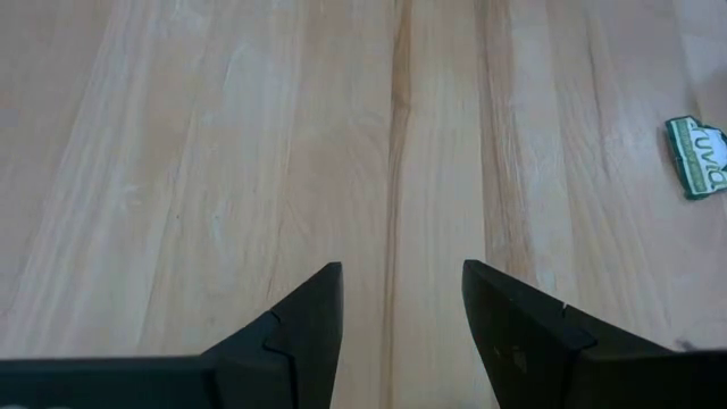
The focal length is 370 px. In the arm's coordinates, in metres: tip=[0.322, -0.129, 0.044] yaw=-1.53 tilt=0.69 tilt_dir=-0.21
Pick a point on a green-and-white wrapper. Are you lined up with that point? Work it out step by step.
Green-and-white wrapper: pixel (698, 141)
Going straight down, the gripper lands at: (365, 290)
Error right in the image ≈ 0.188 m
Error up in the image ≈ 0.084 m
Image right, in the arm's axes = (cos(yaw), sin(yaw)) = (cos(-1.53), sin(-1.53)) = (0.041, -0.999)
Image up, in the arm's axes = (-sin(yaw), cos(yaw)) = (0.999, 0.041)
Move = error right · image right + error up · image up = 0.188 · (0.041, -0.999) + 0.084 · (0.999, 0.041) = (0.092, -0.184) m
New position = tip + move = (0.322, -0.129) + (0.092, -0.184) = (0.414, -0.313) m
Length of the move = √(0.092² + (-0.184)²) = 0.206 m
Lined up (within 0.02 m)? 0.206 ≥ 0.02, so no
